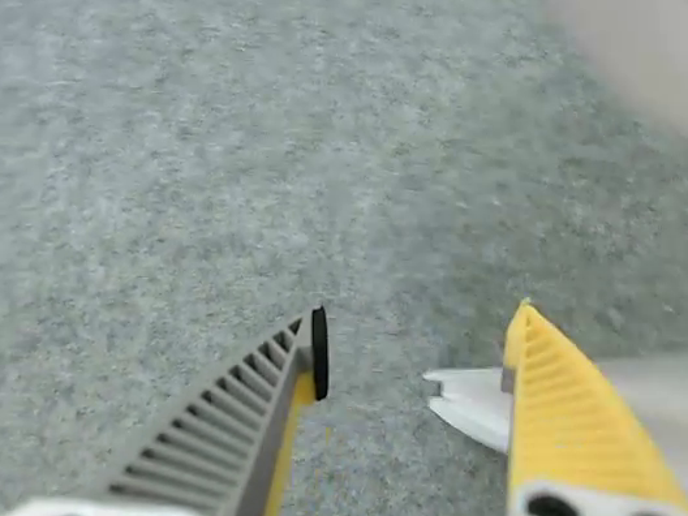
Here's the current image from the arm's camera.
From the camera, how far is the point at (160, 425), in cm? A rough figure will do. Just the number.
10

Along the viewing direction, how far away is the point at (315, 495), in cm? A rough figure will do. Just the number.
25

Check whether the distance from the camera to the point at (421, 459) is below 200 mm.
No.

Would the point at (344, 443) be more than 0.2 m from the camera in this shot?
Yes.

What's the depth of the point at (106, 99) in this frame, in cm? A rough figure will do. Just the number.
28

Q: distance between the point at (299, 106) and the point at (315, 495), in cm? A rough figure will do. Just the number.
18

